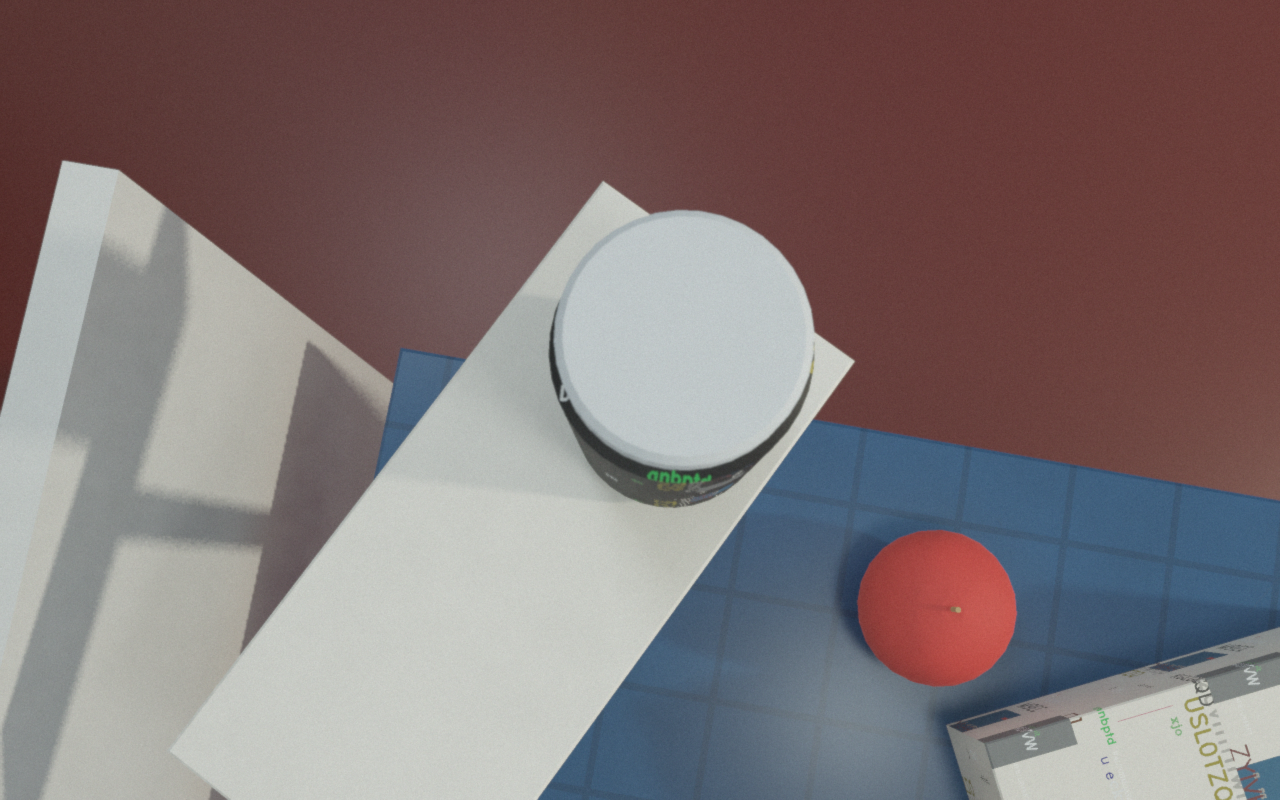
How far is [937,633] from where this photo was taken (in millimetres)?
596

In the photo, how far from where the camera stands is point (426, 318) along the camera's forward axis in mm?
1364

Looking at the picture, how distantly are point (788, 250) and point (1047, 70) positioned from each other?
347 mm

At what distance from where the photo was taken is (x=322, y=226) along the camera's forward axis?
137.8 cm

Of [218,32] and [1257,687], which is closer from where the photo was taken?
[1257,687]

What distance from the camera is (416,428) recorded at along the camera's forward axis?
428 millimetres

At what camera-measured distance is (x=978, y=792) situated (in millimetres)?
624

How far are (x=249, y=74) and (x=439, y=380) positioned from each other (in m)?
0.858

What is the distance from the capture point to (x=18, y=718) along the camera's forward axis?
446 mm

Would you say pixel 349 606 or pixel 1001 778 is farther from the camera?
pixel 1001 778

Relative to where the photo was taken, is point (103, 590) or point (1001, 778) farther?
point (1001, 778)

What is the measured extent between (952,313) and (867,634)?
2.625 feet

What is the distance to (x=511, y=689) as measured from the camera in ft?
1.365

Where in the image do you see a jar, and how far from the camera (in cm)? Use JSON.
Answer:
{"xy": [681, 355], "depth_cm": 29.2}

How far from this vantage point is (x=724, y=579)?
66.7 centimetres

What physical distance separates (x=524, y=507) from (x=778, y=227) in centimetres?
99.5

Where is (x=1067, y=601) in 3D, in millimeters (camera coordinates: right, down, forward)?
(220, 104, 665)

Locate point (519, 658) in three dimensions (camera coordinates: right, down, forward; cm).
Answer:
(-3.9, 8.3, 41.8)
